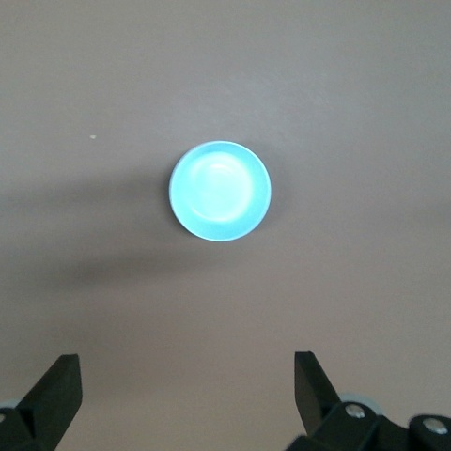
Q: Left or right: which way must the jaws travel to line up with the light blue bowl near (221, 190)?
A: Going by the photo, right.
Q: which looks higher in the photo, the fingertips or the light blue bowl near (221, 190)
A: The light blue bowl near (221, 190) is higher in the photo.
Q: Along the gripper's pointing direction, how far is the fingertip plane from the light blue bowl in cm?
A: Still 31.7 centimetres.
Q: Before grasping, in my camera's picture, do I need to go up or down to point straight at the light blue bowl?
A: Shift up, then it points at the light blue bowl.
